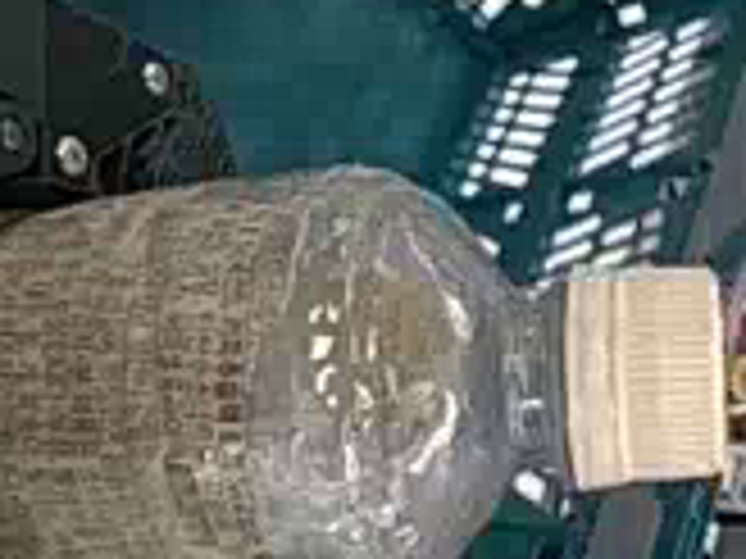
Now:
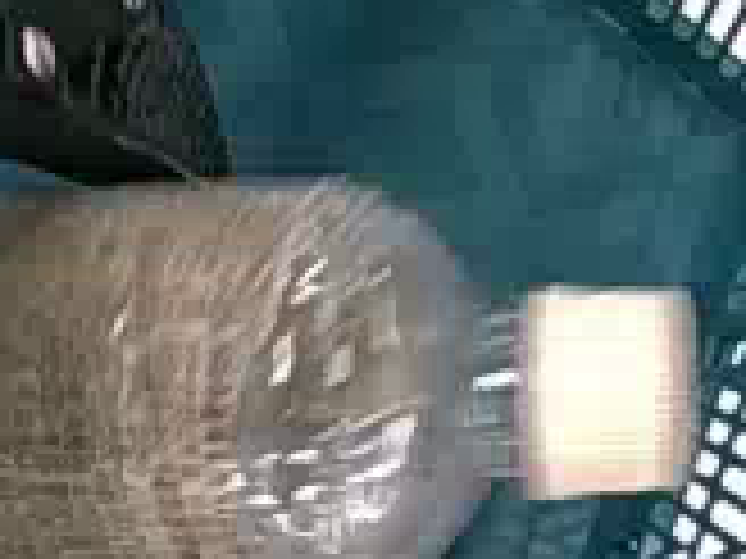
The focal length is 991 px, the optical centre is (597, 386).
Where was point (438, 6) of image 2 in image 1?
out of view
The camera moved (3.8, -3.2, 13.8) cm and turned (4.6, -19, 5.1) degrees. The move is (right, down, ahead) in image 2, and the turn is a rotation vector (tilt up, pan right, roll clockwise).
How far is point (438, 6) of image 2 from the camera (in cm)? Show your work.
Match in image 1: out of view, so can't triangulate
Estimated depth ~ 37.9 cm
